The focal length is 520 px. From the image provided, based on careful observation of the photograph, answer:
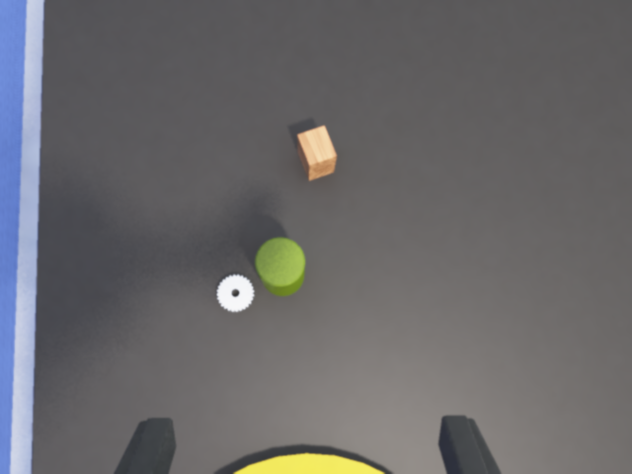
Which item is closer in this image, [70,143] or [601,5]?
[70,143]

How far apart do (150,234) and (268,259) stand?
125 millimetres

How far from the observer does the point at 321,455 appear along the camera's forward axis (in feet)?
1.262

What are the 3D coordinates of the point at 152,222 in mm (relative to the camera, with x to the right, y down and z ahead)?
(-139, -12, 438)

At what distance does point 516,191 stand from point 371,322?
0.571 feet

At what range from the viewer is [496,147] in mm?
463

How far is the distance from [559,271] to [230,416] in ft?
0.976

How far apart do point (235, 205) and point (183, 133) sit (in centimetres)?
8.2

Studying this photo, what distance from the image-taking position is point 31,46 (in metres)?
1.166

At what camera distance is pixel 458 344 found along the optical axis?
0.422 metres

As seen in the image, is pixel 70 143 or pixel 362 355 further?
pixel 70 143

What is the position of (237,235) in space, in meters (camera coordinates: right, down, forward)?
(-0.067, -0.001, 0.437)

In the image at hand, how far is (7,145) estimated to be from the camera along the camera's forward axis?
1.054 metres

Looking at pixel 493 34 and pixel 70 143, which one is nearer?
pixel 70 143

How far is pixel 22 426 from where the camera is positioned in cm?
98.4

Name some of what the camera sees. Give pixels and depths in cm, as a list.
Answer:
- gear (229,289): 41.8 cm
- block (316,152): 41.7 cm
- cylinder (280,266): 37.0 cm

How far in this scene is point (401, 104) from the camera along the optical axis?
0.470 meters

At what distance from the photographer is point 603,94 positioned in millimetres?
478
